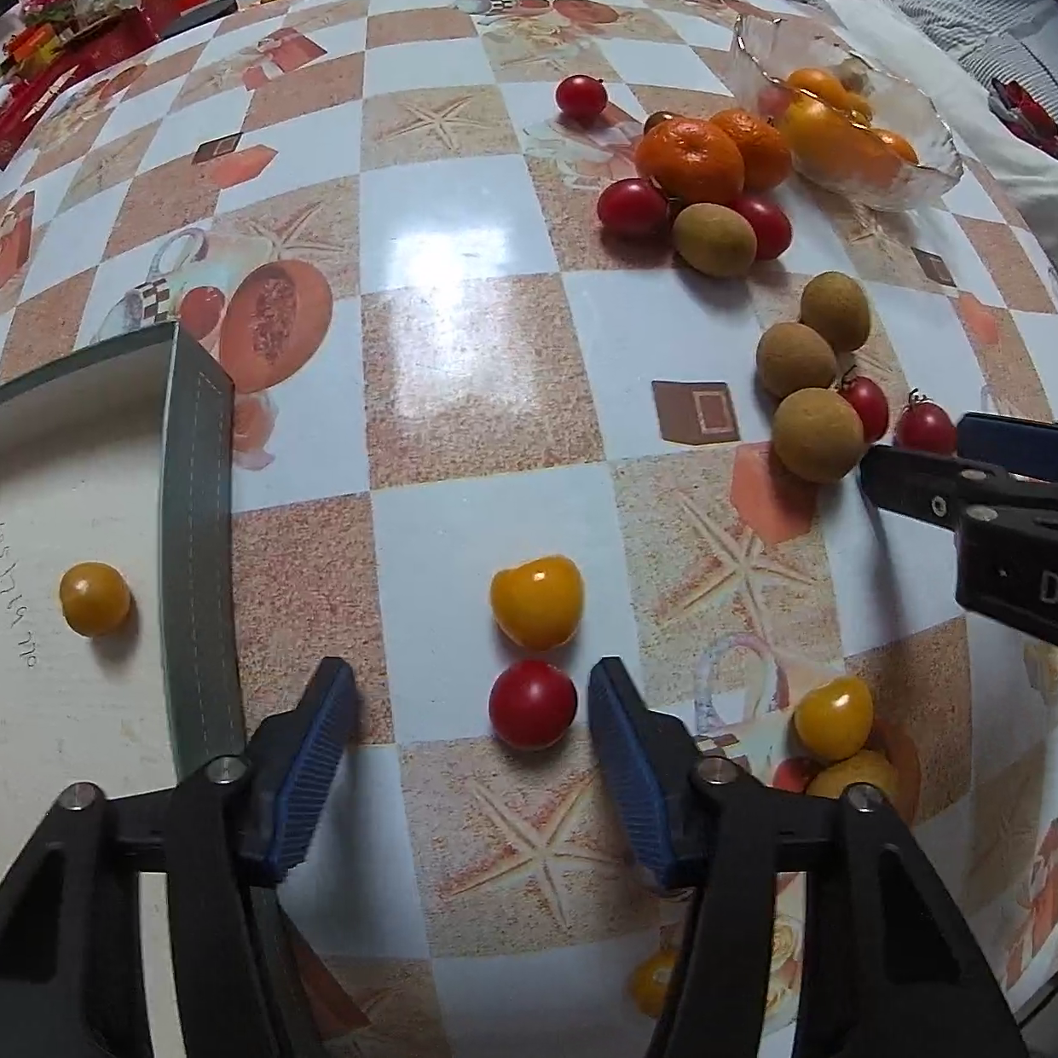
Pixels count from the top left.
[request] the yellow tomato @ <534, 598> broader than 0.8 cm
[reply] Yes.
[request] Report the depth value at the red cherry tomato @ <581, 97>. (in cm) A rough figure will do.
[reply] 16
[request] Give me the direct distance from the yellow tomato @ <534, 598> to the small red tomato @ <534, 702>. (in cm) A rough figure will do.
[reply] 2
